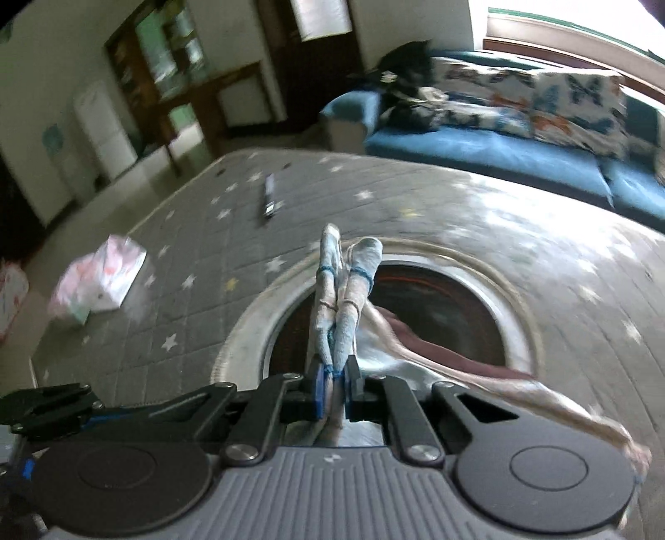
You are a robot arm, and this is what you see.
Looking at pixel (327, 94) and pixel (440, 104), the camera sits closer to pixel (440, 104).
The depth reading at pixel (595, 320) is 9.3 inches.
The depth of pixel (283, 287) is 14.0 inches.
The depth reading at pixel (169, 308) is 14.8 inches.
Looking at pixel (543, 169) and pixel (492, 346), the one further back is pixel (543, 169).
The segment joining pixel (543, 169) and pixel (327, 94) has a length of 73.5 inches.
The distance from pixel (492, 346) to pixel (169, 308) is 15.2 inches.
